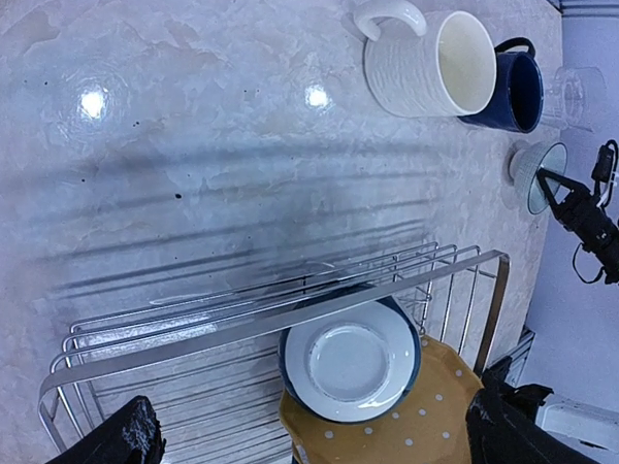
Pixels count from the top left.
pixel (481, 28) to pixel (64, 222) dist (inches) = 14.6
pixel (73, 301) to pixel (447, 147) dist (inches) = 16.0
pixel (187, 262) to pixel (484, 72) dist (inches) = 12.2
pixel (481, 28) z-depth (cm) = 26.2
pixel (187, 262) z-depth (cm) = 27.9
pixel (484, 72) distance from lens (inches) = 11.3
